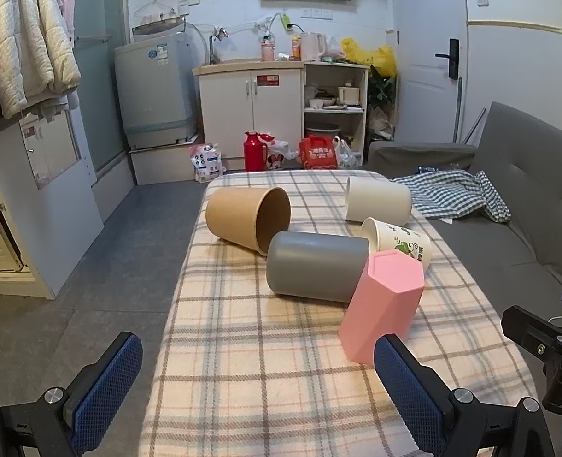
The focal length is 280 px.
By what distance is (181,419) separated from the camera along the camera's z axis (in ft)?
0.604

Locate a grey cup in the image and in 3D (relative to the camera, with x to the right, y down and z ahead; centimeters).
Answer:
(313,271), at (3.2, 4.1, 26.9)

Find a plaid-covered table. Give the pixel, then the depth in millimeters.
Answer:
(267,376), 226 millimeters

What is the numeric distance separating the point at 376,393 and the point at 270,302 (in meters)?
0.150

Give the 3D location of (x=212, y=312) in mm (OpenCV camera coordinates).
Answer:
(-73, 90, 289)

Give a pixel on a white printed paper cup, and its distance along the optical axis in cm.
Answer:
(398, 241), 30.6 cm

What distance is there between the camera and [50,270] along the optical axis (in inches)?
37.00

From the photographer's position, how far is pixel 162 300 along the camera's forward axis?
0.991 meters

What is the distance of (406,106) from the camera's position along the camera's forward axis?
6.201ft

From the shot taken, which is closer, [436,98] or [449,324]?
[449,324]

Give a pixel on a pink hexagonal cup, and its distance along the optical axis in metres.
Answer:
(381,308), 0.201 metres

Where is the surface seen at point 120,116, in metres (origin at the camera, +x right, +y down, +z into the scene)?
(-1.131, -0.843, 1.698)

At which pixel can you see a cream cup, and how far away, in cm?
(378,204), 41.0 cm

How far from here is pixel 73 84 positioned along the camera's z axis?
0.735 metres

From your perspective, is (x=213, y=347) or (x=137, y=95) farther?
(x=137, y=95)

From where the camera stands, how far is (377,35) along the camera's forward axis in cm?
189.5

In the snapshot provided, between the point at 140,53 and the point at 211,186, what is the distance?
5.221 feet

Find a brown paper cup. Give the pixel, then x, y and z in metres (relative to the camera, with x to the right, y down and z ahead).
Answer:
(245, 218), at (-0.042, -0.012, 0.336)

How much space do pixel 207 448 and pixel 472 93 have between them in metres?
1.714

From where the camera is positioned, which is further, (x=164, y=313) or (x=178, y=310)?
(x=164, y=313)

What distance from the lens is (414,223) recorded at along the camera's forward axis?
17.60 inches

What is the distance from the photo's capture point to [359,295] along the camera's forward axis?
0.731ft

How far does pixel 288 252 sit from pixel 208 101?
1839 mm
